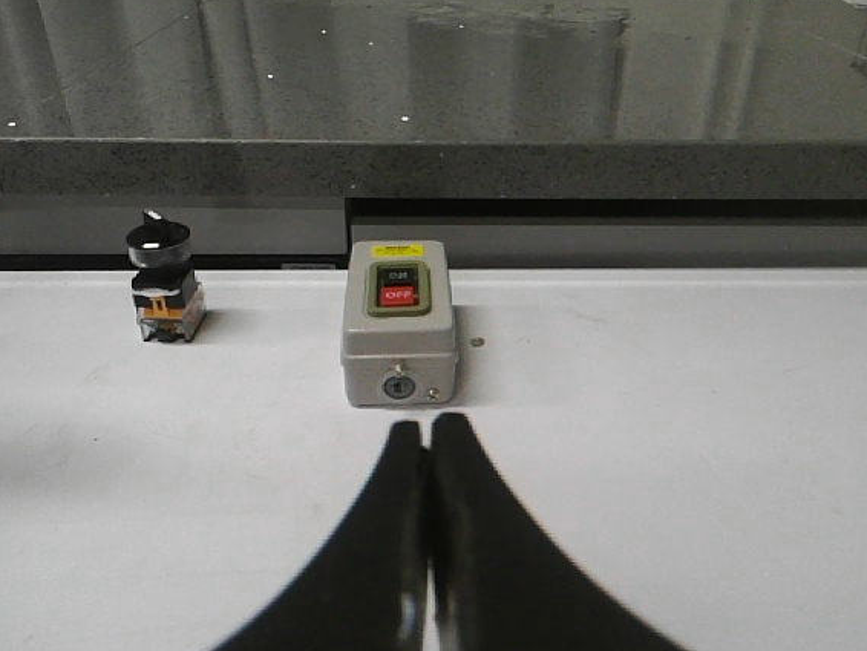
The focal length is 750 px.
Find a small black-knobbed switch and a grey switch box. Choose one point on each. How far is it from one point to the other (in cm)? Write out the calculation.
Small black-knobbed switch: at (161, 285), depth ≈ 42.7 cm
Grey switch box: at (400, 320), depth ≈ 38.2 cm
Gap across the image ≈ 13.7 cm
Depth gap = 42.7 - 38.2 = 4.5 cm
Distance = √(gap across the image² + depth gap²) = √(13.7² + 4.5²) = 14.4 cm
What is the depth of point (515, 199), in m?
0.522
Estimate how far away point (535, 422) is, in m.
0.389
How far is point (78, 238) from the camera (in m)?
0.523
